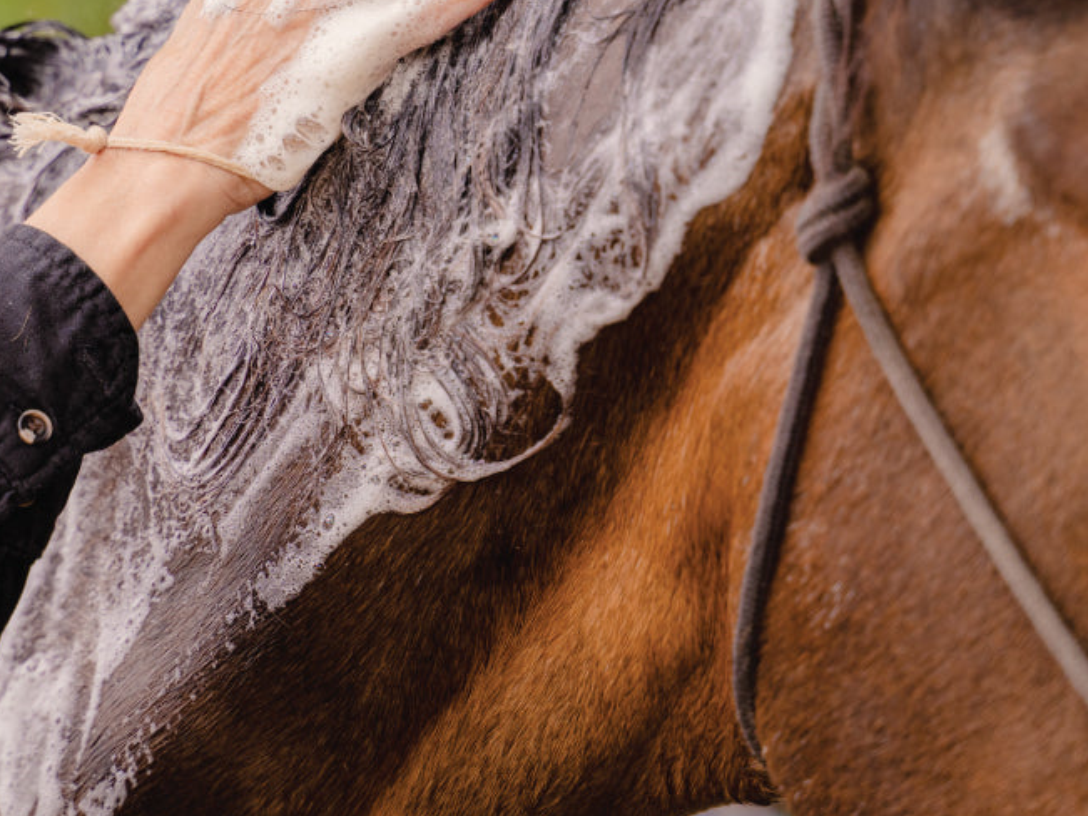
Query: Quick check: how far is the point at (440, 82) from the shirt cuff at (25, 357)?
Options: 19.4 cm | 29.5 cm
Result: 19.4 cm
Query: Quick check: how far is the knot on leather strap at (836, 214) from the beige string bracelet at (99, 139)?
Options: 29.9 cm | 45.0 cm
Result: 29.9 cm
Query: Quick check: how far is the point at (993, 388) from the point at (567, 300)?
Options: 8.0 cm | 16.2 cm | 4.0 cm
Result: 16.2 cm
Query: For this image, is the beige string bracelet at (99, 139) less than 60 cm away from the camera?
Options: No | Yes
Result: No
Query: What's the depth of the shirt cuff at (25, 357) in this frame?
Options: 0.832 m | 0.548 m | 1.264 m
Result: 0.832 m
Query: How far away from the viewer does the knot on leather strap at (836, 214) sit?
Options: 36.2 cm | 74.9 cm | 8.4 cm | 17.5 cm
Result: 74.9 cm
